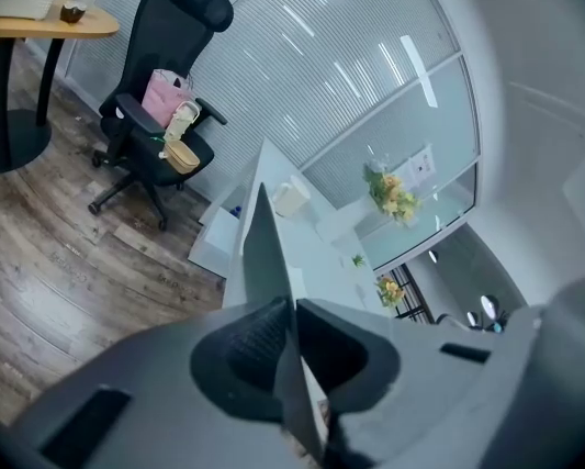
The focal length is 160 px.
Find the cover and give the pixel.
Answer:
(262, 248)

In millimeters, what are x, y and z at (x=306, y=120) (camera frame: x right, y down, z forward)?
(94, -737, 919)

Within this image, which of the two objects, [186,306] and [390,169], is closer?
[186,306]

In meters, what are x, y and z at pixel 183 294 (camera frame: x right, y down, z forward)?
(-0.578, 0.336, 0.781)

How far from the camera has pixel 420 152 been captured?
1076 millimetres

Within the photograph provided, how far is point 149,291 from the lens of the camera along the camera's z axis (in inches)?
25.52

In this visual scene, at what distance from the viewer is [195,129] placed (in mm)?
875

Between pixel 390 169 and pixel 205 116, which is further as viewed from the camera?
pixel 390 169

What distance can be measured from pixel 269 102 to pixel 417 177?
140.2 centimetres

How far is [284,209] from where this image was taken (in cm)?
44.4

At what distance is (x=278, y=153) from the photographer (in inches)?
32.05

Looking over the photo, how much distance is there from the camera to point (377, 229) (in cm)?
169.4

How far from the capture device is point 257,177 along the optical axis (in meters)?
0.470

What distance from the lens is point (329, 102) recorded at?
2.759ft

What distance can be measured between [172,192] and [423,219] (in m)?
2.880

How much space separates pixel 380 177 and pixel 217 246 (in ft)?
2.652

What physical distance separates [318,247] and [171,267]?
0.807m

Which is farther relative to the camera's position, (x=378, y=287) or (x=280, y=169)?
(x=280, y=169)
